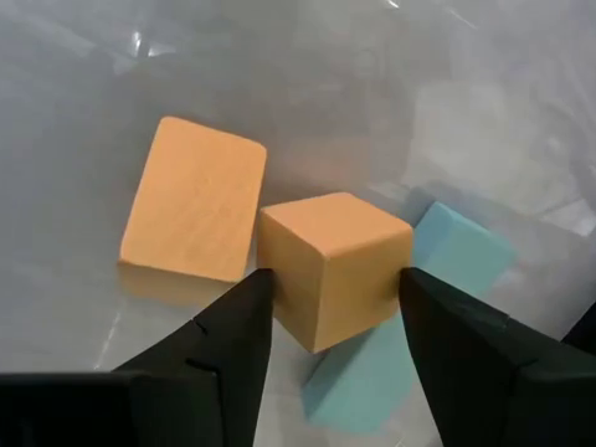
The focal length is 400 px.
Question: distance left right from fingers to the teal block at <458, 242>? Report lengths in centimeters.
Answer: right 3.7

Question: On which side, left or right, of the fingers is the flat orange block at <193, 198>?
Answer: left

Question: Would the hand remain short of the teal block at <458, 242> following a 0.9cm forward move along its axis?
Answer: Yes

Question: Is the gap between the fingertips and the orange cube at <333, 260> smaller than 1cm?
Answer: No

